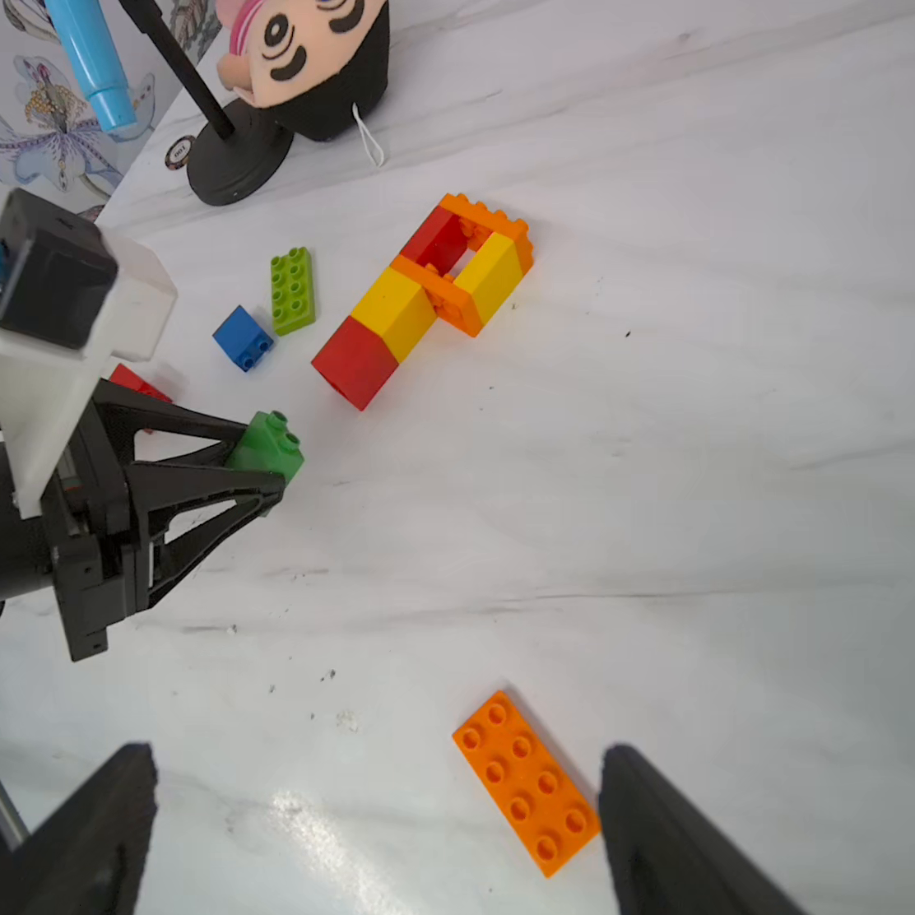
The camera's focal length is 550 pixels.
In a horizontally flipped copy of this photo, is the small green brick at (292, 303) to the right or left of the orange brick at (539, 800)?
A: right
B: left
A
Tearing strips off a print of this image starting at its bottom, which of the small green brick at (292, 303) or the orange brick at (539, 800) is torn away first?
A: the small green brick
B: the orange brick
B
Of the orange brick at (539, 800) or the small green brick at (292, 303), which would a left-moving sweep hit last?
A: the small green brick
B: the orange brick
A
If a second camera were placed far out along the first camera's view direction, facing back at it, which object would it see as more distant, the small green brick at (292, 303) or the orange brick at (539, 800)?
A: the small green brick
B: the orange brick
B
